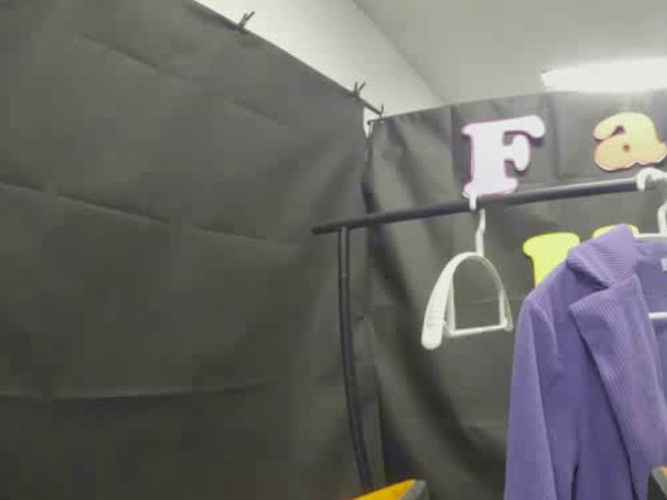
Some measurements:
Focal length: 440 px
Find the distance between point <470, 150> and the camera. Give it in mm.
It's about 1331 millimetres away.

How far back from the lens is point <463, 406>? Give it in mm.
It's 1016 millimetres away.

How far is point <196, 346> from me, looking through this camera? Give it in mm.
Maybe 888 millimetres.

